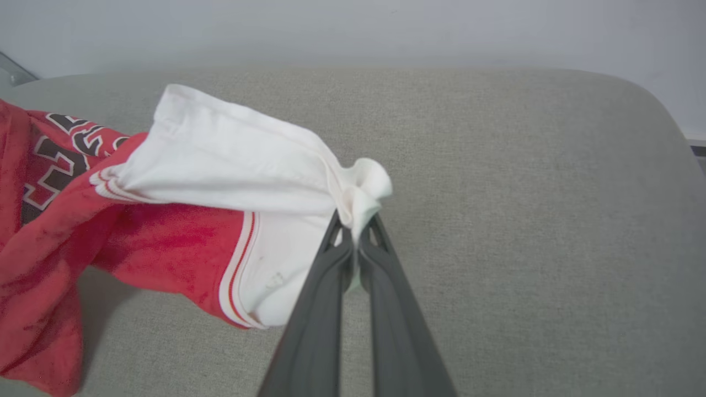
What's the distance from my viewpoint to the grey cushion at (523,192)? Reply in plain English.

From where the picture was taken, the grey cushion at (523,192) is about 24.6 centimeters away.

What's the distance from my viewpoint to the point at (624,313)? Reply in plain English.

From where the picture was taken, the point at (624,313) is about 19.4 centimeters away.

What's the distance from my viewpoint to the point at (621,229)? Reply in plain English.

From where the picture was taken, the point at (621,229) is about 22.3 centimeters away.

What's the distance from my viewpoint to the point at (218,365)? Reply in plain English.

From where the picture was taken, the point at (218,365) is about 21.1 centimeters away.

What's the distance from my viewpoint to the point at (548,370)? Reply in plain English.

From where the picture was taken, the point at (548,370) is about 18.6 centimeters away.

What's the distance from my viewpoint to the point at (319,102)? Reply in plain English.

From where the picture was taken, the point at (319,102) is about 32.5 centimeters away.

